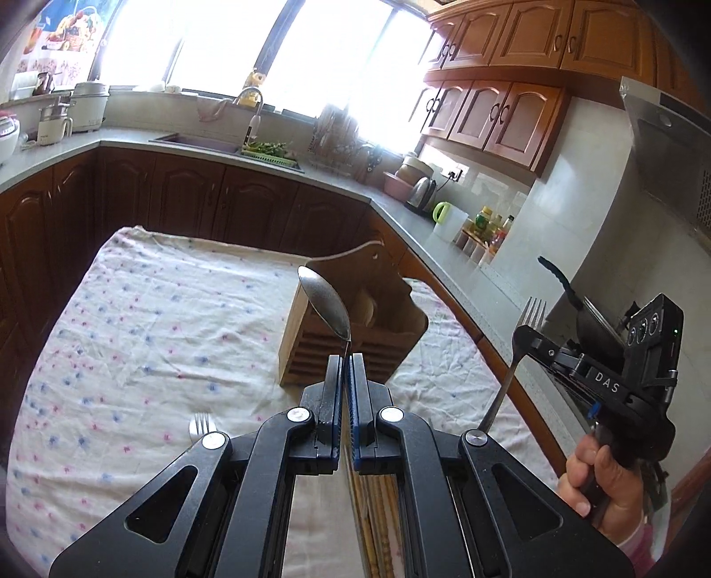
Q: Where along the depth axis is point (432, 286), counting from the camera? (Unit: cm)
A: 81.8 cm
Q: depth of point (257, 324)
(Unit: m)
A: 0.387 m
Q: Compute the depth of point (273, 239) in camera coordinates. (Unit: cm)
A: 131.9 cm
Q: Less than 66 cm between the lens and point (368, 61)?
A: no
